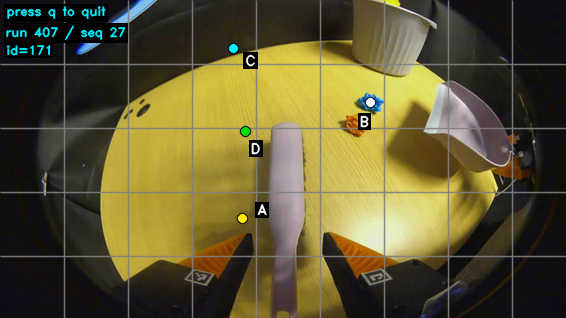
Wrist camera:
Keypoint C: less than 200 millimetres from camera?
no
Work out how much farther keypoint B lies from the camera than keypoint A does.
approx. 62 millimetres
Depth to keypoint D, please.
approx. 243 millimetres
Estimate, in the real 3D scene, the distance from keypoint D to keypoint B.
approx. 216 millimetres
